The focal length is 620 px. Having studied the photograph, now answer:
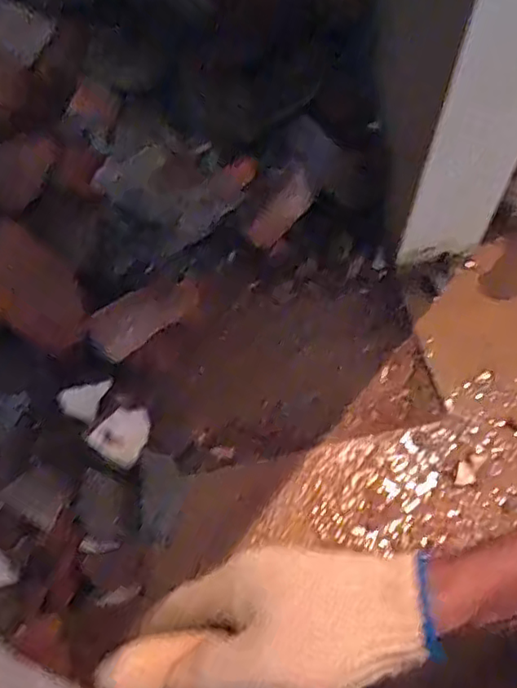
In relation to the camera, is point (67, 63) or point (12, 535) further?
point (67, 63)

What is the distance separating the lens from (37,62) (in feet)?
1.660

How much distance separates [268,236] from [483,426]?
26.0 cm

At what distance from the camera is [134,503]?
47.6 centimetres

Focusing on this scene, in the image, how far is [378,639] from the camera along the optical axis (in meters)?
0.316

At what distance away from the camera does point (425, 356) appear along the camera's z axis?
553 millimetres

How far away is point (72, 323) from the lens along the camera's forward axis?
51.2 cm

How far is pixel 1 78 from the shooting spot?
501mm

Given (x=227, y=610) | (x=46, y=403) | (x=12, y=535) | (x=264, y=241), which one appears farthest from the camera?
(x=264, y=241)

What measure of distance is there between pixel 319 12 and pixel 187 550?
433mm

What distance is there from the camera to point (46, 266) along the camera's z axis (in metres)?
0.509

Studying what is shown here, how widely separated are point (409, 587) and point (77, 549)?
9.63 inches

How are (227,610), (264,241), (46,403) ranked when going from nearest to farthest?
(227,610) → (46,403) → (264,241)

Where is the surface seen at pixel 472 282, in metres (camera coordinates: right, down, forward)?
(0.207, -0.060, 0.585)

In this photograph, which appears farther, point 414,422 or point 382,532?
point 414,422

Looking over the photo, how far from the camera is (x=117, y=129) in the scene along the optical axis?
0.519m

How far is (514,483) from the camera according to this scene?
1.653 feet

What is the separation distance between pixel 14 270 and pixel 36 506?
18.1 cm

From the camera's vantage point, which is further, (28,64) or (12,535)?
(28,64)

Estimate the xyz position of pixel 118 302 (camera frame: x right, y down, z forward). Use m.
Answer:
(-0.116, -0.036, 0.530)

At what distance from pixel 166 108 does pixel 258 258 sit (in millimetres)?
158

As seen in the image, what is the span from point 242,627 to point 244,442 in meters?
0.204

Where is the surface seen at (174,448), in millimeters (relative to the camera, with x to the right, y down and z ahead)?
(-67, 84, 509)
